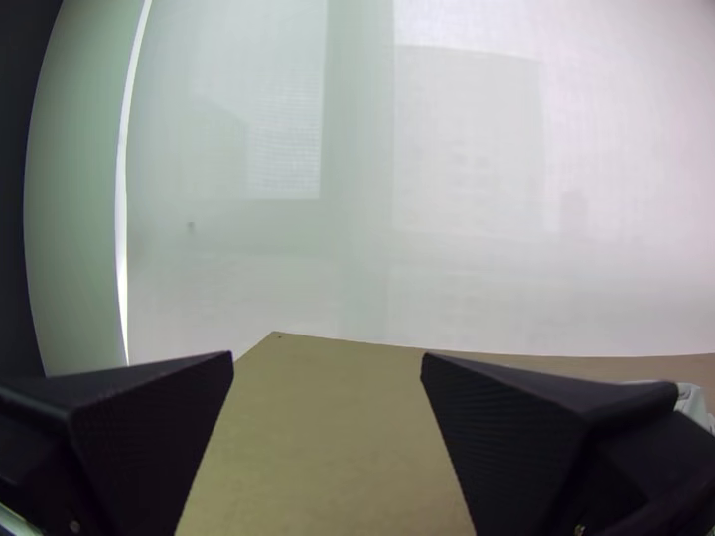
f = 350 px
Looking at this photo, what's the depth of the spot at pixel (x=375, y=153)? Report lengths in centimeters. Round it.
56 centimeters.
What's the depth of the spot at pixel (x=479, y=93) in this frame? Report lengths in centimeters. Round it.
52 centimeters.
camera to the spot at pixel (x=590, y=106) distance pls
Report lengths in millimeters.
485 millimeters.
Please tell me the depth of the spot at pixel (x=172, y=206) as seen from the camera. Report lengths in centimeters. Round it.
63 centimeters.
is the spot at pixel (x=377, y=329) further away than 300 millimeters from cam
Yes.
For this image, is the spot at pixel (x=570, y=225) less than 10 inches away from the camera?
No.
